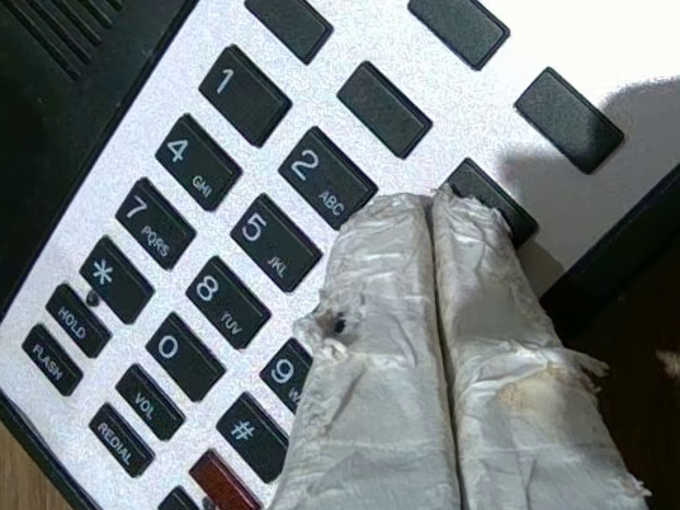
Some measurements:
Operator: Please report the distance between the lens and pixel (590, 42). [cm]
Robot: 11.8 cm
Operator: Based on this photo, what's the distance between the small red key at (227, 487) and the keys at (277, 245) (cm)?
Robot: 5.2 cm
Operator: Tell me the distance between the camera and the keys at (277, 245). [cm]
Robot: 14.8 cm
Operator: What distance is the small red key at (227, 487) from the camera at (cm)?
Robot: 16.3 cm
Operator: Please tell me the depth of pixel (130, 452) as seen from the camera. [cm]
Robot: 17.4 cm
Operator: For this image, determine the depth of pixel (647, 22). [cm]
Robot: 11.4 cm
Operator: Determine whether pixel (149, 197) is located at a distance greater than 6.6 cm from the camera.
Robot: Yes
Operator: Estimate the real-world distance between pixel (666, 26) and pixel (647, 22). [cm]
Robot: 0.3 cm
